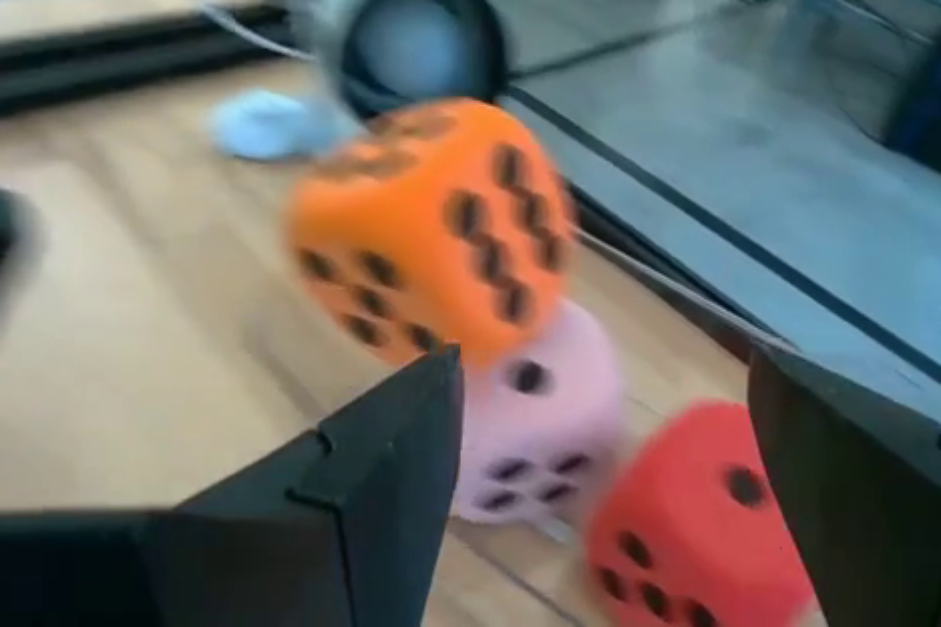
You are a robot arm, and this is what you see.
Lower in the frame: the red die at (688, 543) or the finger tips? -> The red die at (688, 543).
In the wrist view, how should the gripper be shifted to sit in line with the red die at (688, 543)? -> 38 mm right and 119 mm down.
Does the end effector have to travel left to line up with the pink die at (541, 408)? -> Yes.
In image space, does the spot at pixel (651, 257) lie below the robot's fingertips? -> No.
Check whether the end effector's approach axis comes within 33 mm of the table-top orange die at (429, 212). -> No.
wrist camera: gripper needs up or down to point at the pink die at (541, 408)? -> Down.
